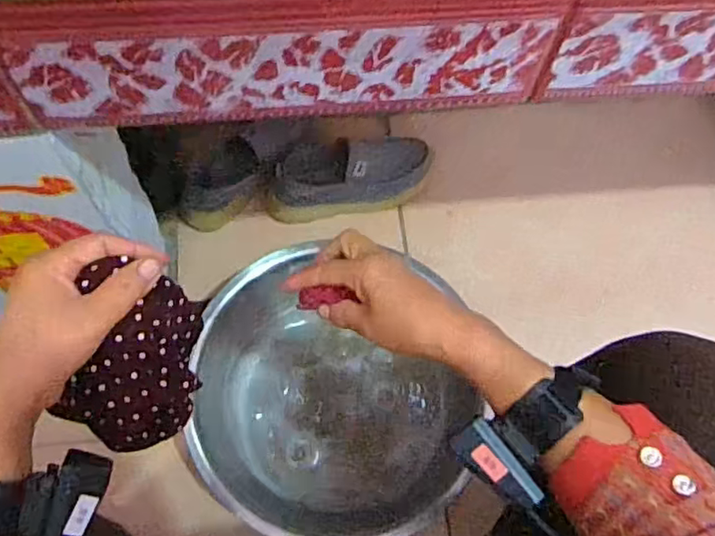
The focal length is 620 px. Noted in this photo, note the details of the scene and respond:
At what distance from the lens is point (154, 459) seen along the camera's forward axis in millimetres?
806

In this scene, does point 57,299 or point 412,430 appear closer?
point 57,299

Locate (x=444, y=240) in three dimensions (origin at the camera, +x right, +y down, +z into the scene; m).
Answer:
(0.132, -0.042, 0.946)

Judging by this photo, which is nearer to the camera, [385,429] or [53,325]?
[53,325]

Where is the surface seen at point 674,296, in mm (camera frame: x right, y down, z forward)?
(474, 44, 932)

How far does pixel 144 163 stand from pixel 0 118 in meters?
0.403

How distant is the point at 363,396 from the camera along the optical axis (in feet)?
2.746

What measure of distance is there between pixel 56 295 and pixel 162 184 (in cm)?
56.8

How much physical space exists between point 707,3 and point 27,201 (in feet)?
1.901

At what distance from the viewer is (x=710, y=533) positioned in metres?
0.346

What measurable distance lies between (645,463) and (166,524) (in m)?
0.640

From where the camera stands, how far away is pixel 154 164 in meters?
0.875

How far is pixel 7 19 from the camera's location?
382mm

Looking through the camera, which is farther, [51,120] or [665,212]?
[665,212]

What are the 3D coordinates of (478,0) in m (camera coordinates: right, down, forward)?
(0.079, -0.176, 0.418)

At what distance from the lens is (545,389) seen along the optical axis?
39.6 centimetres

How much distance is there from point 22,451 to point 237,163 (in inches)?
24.64

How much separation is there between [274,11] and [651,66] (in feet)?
0.978

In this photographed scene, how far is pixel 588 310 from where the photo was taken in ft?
3.000

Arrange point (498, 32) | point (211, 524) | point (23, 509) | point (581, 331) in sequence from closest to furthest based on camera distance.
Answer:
point (23, 509) < point (498, 32) < point (211, 524) < point (581, 331)

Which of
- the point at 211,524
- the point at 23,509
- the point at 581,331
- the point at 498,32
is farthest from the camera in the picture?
the point at 581,331

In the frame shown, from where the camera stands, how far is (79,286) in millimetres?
372

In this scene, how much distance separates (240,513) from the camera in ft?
2.318
